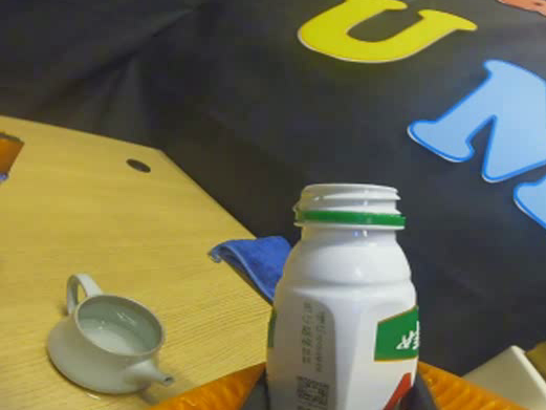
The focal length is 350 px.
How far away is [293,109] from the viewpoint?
0.641m

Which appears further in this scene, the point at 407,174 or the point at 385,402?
the point at 407,174

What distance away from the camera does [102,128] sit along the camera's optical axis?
0.812 m

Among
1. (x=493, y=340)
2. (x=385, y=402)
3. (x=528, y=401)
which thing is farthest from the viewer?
(x=493, y=340)

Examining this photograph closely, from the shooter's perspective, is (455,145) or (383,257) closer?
(383,257)

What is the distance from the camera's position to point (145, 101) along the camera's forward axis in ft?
2.588

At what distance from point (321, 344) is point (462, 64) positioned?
1.972ft

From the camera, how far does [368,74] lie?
0.572 metres

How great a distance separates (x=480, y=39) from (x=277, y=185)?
49.4 cm

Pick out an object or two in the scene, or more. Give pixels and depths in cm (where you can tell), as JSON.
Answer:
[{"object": "white teapot", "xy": [110, 348]}, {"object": "white box", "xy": [524, 380], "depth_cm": 29.1}, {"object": "white water bottle", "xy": [346, 333]}]

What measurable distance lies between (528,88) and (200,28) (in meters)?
0.714

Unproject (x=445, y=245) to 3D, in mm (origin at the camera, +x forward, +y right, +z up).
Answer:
(478, 264, -63)

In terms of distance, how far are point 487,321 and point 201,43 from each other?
88.2 cm

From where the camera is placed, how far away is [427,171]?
507mm

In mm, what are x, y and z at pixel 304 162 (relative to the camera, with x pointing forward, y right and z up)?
(614, 54, 89)

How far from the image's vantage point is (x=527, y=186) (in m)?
0.426

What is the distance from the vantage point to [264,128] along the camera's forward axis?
2.188 feet

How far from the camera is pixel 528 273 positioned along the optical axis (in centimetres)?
40.6
